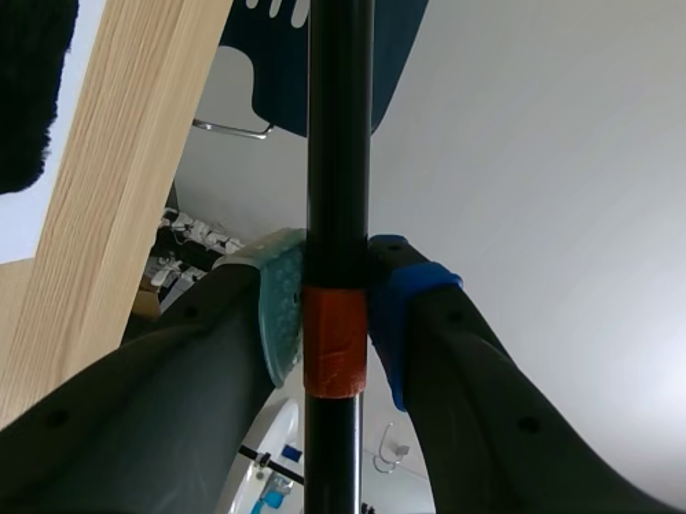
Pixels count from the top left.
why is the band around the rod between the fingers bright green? it's orange-red, not green
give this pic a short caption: gripper holding a dark rod
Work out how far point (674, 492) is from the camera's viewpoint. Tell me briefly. Approximately 6.3 feet.
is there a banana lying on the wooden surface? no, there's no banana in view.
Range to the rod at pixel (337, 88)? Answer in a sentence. The rod at pixel (337, 88) sits about 0.3 feet away.
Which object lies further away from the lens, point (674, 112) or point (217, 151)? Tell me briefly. Farther: point (217, 151)
